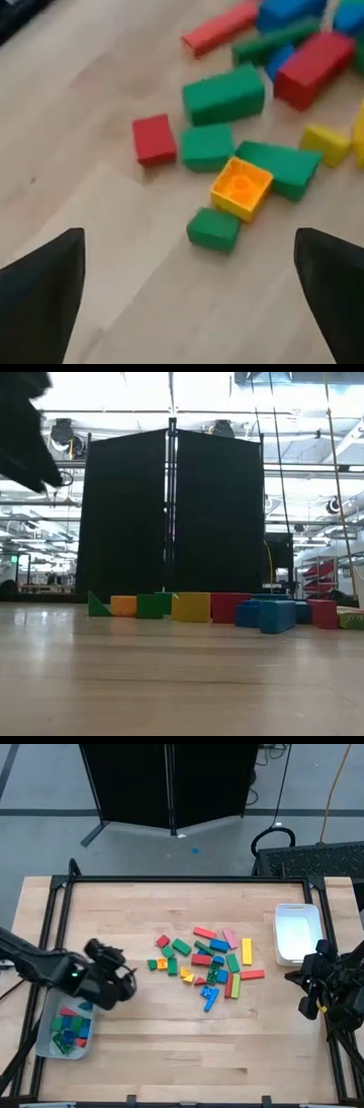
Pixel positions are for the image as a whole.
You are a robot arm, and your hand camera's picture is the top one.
Width across the small green cube at (x=215, y=229), please.
3.3 cm
What width must the gripper clear to close on the red cube at (x=152, y=140)?
3.1 cm
